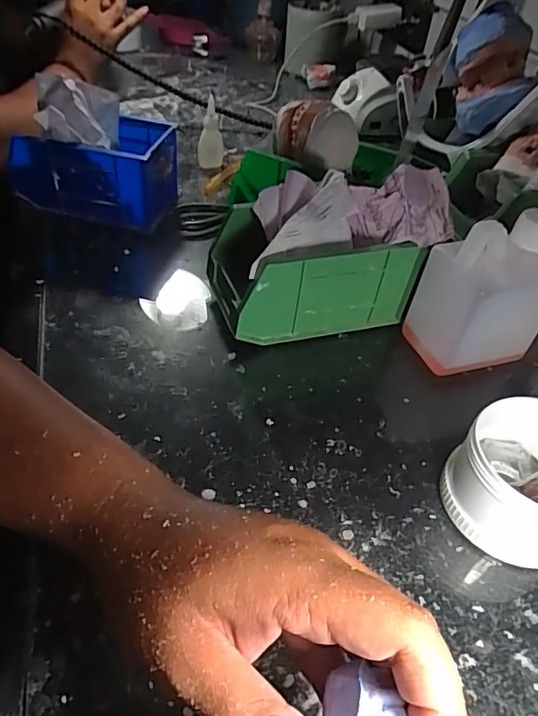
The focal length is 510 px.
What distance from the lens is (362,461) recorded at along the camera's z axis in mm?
377

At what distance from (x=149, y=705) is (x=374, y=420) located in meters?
0.251

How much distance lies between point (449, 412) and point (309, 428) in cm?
11.6

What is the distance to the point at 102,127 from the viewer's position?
56.7cm

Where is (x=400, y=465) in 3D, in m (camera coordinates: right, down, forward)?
(0.096, 0.080, 0.378)

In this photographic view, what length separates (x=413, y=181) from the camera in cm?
47.7

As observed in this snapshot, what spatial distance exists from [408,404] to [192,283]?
0.737 metres

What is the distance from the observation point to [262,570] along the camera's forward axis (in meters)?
0.177

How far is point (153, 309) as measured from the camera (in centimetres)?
113.2

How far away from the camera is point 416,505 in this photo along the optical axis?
0.354 metres

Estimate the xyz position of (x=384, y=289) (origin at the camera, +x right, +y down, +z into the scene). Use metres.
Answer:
(0.101, -0.059, 0.464)

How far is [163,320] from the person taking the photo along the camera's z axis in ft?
3.710

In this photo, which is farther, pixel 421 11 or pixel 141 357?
pixel 421 11

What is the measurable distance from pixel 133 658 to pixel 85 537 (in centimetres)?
9.5

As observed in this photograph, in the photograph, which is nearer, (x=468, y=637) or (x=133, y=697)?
(x=133, y=697)

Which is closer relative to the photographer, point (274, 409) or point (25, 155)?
point (274, 409)

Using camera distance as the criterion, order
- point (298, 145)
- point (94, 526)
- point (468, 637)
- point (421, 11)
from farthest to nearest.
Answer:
point (421, 11), point (298, 145), point (468, 637), point (94, 526)

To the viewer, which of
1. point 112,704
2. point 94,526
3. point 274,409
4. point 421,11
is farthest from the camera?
point 421,11

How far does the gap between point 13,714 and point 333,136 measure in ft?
1.704

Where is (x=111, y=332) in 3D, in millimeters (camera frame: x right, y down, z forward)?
(-142, -23, 453)

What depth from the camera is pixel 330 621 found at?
0.169m

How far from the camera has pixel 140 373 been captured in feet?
1.382

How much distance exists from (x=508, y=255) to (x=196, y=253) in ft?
1.025
